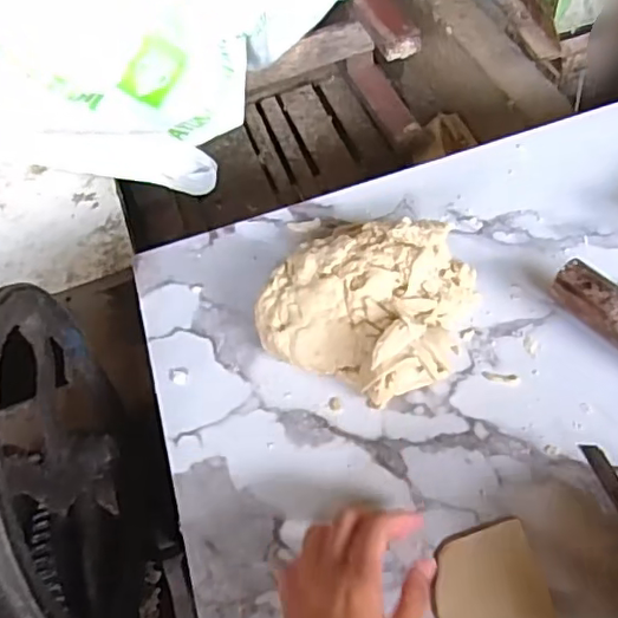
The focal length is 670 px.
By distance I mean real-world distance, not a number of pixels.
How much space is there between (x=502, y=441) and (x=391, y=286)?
131 mm

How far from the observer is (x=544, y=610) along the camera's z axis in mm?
393

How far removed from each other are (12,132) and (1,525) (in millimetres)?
706

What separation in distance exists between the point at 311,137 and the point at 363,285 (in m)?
0.753

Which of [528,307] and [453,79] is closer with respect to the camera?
[528,307]

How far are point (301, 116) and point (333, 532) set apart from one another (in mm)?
936

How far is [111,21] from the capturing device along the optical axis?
2.912ft

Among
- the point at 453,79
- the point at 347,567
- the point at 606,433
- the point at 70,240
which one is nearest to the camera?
the point at 347,567

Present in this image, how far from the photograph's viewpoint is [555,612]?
15.46 inches

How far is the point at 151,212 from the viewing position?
41.44 inches

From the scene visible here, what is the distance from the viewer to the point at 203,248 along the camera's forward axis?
0.575m

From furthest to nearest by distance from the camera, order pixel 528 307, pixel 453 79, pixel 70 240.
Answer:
pixel 453 79
pixel 70 240
pixel 528 307

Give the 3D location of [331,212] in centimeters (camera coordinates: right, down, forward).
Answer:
(2.0, -8.4, 57.7)

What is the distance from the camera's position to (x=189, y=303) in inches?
21.60

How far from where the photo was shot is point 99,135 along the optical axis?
87.2cm

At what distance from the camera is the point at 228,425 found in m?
0.488

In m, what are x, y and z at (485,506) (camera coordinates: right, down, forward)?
(0.116, 0.130, 0.432)

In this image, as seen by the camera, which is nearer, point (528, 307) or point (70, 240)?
point (528, 307)

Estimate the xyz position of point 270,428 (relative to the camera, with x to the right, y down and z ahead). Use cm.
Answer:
(-2.7, 8.5, 48.3)

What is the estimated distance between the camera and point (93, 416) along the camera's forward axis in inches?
23.21

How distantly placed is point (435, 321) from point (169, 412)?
206mm

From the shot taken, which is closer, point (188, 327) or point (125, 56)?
point (188, 327)

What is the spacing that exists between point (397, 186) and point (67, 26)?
0.553 metres
